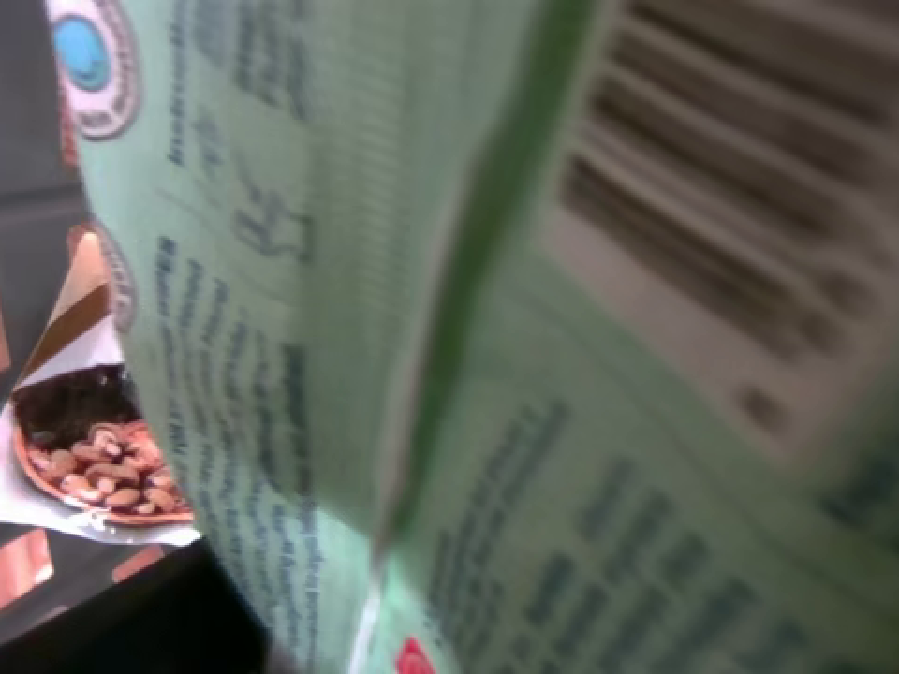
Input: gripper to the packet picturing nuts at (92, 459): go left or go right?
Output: Left
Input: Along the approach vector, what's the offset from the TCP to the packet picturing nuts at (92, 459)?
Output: ~21 mm
